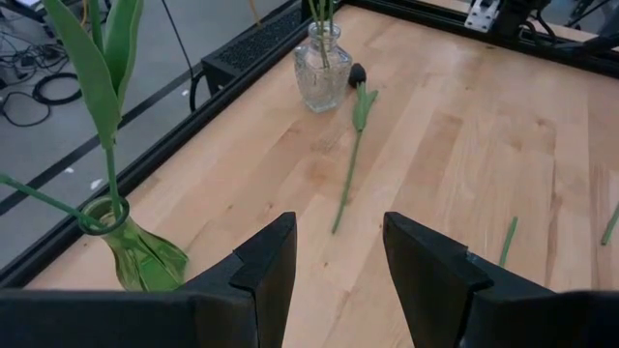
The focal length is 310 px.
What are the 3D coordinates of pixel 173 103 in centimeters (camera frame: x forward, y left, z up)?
(180.3, 79.9, 42.3)

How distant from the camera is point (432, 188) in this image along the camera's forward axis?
0.425 metres

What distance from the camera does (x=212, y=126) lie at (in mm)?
481

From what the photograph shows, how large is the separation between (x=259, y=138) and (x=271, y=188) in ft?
0.306

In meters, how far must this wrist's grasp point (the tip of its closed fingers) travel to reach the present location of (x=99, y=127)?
0.177

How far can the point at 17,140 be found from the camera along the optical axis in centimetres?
158.4

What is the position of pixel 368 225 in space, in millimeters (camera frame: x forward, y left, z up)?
(386, -70, -60)

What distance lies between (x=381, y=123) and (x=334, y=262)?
0.248m

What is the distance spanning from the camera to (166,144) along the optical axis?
0.436 meters

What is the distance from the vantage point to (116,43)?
0.184 metres

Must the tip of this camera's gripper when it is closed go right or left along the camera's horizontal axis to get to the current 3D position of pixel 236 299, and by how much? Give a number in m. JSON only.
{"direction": "left", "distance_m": 0.023}

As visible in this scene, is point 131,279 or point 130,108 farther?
point 130,108

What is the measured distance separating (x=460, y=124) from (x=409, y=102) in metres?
0.090

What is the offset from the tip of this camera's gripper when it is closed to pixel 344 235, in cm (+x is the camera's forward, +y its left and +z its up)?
(26.7, -2.9, -5.1)

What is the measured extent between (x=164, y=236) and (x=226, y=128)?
189mm

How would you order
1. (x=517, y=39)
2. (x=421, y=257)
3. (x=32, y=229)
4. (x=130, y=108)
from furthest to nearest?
(x=130, y=108) → (x=32, y=229) → (x=517, y=39) → (x=421, y=257)

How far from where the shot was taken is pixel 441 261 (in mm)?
69

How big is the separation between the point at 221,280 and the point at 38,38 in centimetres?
291.6

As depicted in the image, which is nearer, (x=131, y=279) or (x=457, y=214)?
(x=131, y=279)

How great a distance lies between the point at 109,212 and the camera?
0.250m

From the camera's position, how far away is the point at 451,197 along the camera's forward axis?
41.6 cm

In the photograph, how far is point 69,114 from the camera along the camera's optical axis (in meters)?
1.714

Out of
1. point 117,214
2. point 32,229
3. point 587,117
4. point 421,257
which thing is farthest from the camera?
point 32,229

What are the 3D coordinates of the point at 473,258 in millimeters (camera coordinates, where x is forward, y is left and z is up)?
(71, -37, -19)

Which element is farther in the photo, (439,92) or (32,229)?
(32,229)

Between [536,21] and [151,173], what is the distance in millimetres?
826

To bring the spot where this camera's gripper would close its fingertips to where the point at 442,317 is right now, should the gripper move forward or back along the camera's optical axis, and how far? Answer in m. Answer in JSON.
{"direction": "back", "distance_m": 0.041}
